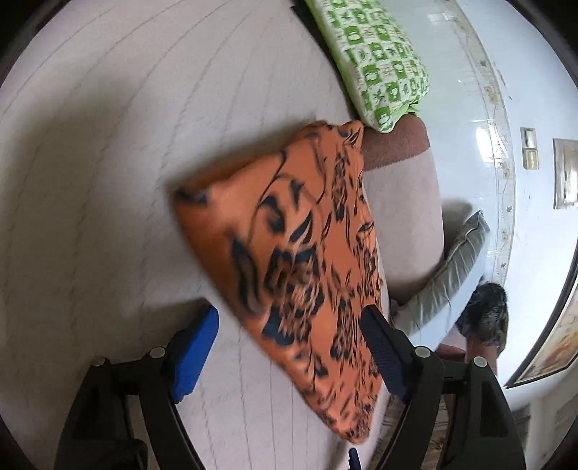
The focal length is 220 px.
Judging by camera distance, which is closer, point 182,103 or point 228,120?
point 182,103

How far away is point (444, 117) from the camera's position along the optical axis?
0.57 metres

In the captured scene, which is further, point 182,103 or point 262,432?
point 262,432

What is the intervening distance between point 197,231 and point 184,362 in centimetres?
6.0

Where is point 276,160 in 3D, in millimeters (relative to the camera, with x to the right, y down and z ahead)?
(-7, -53, 128)

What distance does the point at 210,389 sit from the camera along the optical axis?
108mm

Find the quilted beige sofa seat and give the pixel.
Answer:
(108, 144)

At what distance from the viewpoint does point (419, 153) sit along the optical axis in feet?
1.59

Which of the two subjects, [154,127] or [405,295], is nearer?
[154,127]

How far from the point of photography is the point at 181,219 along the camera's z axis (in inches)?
3.95

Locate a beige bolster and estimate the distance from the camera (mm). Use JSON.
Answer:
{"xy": [401, 202], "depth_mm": 539}

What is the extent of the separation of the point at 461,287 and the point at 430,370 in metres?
0.75

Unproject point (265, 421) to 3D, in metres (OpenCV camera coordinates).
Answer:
(-0.019, 0.145, 0.143)

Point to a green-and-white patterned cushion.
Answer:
[375,61]

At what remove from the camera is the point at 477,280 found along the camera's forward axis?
710mm

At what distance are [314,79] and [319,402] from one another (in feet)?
1.49

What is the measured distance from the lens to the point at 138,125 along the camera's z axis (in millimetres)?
86

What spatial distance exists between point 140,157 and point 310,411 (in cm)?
27.9

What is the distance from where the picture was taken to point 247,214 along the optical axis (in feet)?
0.36

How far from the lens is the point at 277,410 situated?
0.518ft
